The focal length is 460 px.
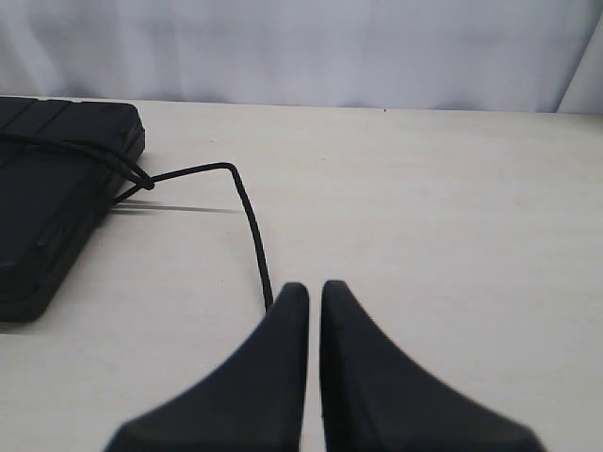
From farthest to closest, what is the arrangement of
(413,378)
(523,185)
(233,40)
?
(233,40) > (523,185) > (413,378)

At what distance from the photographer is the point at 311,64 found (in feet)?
2.244

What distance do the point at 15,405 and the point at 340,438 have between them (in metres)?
0.303

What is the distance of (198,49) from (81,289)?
41.8 centimetres

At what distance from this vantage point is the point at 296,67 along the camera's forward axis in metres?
0.688

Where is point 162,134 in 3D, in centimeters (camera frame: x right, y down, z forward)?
(-18.4, -9.7, 62.1)

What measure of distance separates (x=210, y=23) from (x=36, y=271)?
439mm

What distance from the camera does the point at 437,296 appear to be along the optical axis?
39.3 centimetres

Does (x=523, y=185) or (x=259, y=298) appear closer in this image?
(x=259, y=298)

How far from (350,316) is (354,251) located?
1.126 ft

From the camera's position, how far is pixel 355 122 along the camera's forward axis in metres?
0.682

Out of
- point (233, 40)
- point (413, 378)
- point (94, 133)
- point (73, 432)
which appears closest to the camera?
point (413, 378)

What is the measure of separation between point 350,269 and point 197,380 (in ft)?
0.536

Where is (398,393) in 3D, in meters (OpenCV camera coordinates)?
(0.014, 0.027, 0.067)

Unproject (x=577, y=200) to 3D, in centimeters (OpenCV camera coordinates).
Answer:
(31.3, -0.8, 53.1)

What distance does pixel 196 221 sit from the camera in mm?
465

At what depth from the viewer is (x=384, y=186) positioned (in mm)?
535

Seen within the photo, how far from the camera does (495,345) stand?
1.157 feet

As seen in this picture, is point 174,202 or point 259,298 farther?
point 174,202

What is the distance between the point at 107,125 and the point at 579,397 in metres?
0.473

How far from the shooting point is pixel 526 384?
326 mm

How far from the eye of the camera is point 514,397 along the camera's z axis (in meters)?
0.316

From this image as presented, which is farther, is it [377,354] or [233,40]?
[233,40]
